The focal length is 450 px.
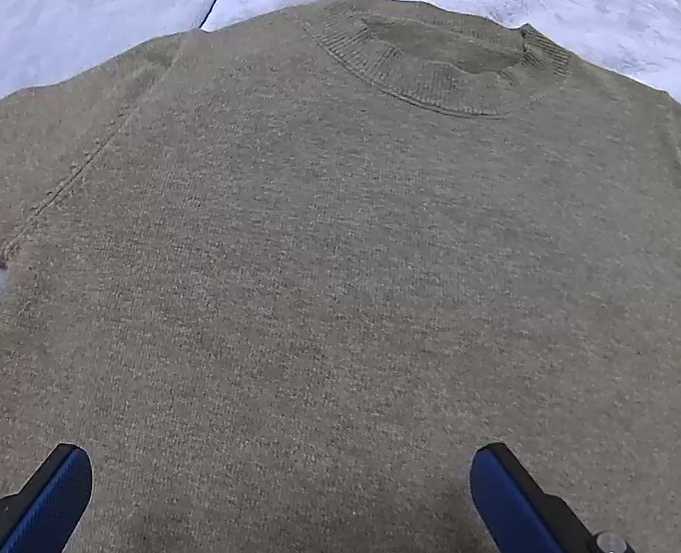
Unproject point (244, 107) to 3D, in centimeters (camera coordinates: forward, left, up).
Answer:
(22.3, 4.8, 9.1)

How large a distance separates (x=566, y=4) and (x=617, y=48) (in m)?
0.053

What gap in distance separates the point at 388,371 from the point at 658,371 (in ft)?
0.417

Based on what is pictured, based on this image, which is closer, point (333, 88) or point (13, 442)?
point (13, 442)

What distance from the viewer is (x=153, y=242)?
19.1cm

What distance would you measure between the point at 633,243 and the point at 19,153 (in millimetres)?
344

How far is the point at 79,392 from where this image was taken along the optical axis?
0.528 feet

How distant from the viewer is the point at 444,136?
0.219m

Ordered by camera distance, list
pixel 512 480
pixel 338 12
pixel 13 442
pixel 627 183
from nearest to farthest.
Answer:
1. pixel 512 480
2. pixel 13 442
3. pixel 627 183
4. pixel 338 12

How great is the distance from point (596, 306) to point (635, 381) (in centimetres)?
3.8

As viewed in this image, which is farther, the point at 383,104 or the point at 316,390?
the point at 383,104

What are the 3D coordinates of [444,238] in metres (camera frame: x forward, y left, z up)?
(0.192, -0.045, 0.017)

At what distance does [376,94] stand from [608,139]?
0.137 metres

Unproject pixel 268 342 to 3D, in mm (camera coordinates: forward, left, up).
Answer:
(172, 28, -26)

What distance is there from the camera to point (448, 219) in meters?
0.196

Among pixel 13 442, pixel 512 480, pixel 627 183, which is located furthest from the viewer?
pixel 627 183

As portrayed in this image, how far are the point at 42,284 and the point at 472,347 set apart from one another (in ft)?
0.638

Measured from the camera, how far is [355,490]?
14.5cm

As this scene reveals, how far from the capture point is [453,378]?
16.5 cm

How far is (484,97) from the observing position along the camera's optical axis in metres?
0.234

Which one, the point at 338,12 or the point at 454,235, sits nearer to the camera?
the point at 454,235

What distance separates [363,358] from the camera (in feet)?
0.555

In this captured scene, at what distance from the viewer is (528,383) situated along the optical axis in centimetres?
16.2
